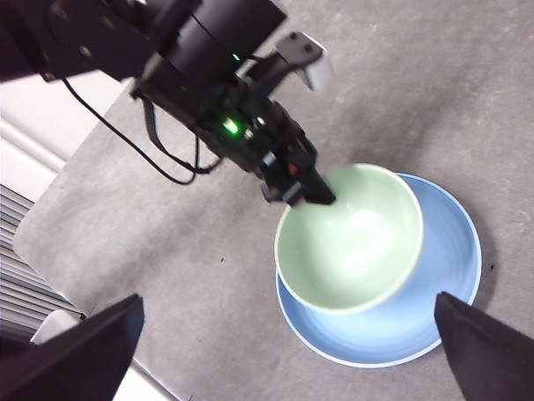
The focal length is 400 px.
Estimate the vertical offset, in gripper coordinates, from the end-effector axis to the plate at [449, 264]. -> down by 0.108 m
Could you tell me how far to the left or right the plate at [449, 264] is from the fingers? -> right by 0.148 m
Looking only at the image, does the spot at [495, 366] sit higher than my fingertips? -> no
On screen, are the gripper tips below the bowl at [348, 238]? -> yes
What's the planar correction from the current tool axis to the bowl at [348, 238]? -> right by 0.059 m and down by 0.096 m
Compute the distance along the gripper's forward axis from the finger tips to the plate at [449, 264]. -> around 0.220 m
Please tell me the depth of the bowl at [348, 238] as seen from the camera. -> around 0.394 m
